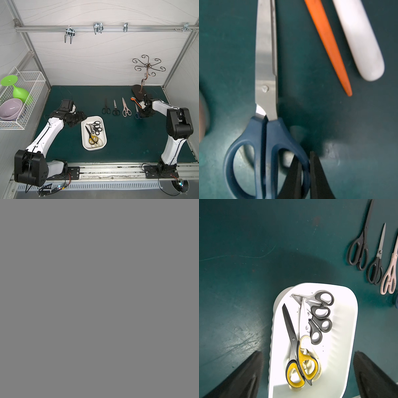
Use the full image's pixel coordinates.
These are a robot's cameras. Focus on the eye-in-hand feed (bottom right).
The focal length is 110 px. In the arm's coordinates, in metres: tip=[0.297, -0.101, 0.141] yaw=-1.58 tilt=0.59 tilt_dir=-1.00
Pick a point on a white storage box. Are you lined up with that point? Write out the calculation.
White storage box: pixel (340, 337)
Going straight down, the gripper lands at: (275, 314)
Error right in the image: about 0.130 m
Error up in the image: about -0.058 m
Image right, in the arm's axes = (cos(yaw), sin(yaw)) = (cos(-1.58), sin(-1.58)) = (-0.009, -1.000)
Image up, in the arm's axes = (-sin(yaw), cos(yaw)) = (1.000, -0.009)
Move = error right * image right + error up * image up = 0.130 * (-0.009, -1.000) + (-0.058) * (1.000, -0.009) = (-0.059, -0.129) m
New position = tip + move = (0.297, -0.101) + (-0.059, -0.129) = (0.238, -0.230) m
Length of the move = sqrt((-0.059)^2 + (-0.129)^2) = 0.142 m
Lined up (within 0.02 m)? 0.142 >= 0.02, so no
